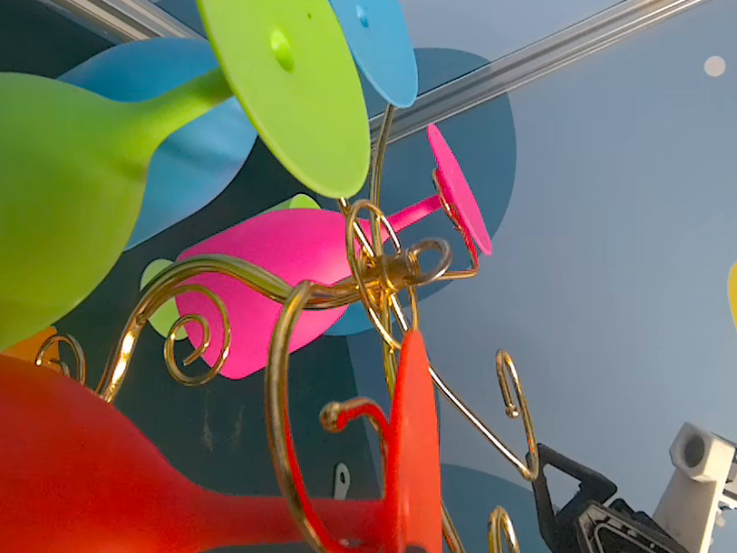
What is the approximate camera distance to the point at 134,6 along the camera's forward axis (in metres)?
0.533

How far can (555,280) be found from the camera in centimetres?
82.9

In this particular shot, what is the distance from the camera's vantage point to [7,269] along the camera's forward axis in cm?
16.2

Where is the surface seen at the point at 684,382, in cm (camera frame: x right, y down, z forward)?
(39.5, 12.2, 75.5)

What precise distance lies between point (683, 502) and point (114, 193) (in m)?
0.420

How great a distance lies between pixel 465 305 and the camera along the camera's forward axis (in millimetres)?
882

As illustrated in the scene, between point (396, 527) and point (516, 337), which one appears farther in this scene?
point (516, 337)

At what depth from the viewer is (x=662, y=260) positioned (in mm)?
773

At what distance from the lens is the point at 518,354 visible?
0.845m

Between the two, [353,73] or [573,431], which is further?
[573,431]

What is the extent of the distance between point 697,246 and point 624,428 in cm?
23.5

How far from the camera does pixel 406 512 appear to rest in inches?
3.97

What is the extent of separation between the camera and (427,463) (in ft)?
0.409

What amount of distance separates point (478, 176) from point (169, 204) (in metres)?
0.672

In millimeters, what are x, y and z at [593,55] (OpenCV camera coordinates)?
(316, -286, 821)

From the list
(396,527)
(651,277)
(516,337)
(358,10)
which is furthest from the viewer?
(516,337)

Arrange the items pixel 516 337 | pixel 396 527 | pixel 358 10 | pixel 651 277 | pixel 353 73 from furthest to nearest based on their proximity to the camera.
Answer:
pixel 516 337 > pixel 651 277 > pixel 358 10 > pixel 353 73 > pixel 396 527

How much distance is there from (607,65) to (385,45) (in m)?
0.680

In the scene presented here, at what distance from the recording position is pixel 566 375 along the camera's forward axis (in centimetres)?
81.6

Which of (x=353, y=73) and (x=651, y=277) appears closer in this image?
(x=353, y=73)

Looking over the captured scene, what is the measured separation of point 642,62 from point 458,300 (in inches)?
15.62

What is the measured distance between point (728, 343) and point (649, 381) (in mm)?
102

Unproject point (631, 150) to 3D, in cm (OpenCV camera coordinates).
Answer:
(35.4, -15.5, 79.5)
